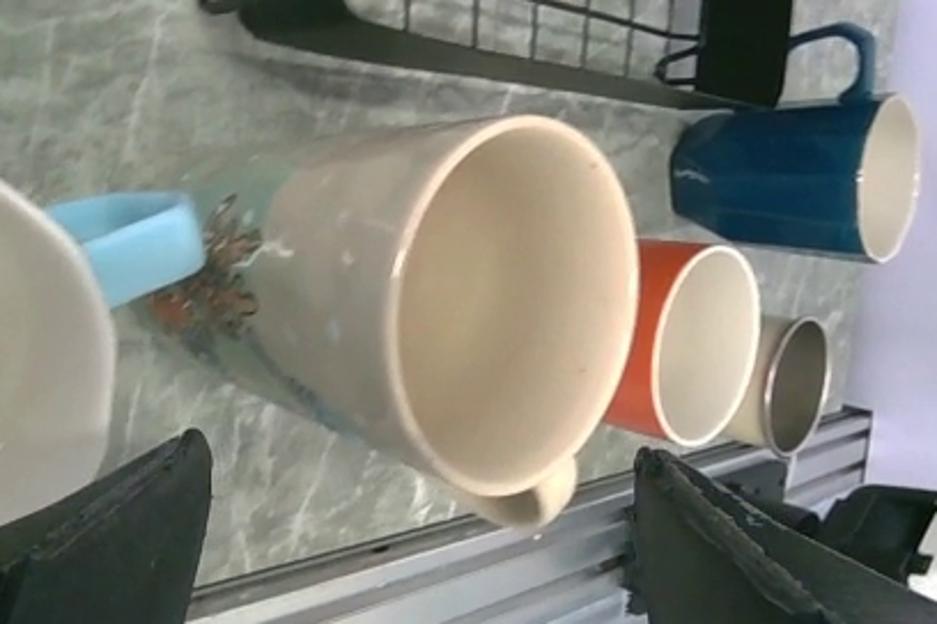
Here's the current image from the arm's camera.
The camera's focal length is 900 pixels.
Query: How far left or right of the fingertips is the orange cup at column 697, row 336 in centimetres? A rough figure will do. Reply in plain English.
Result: Estimate: 11 centimeters right.
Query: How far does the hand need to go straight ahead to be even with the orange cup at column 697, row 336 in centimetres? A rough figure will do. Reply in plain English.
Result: Something like 18 centimeters.
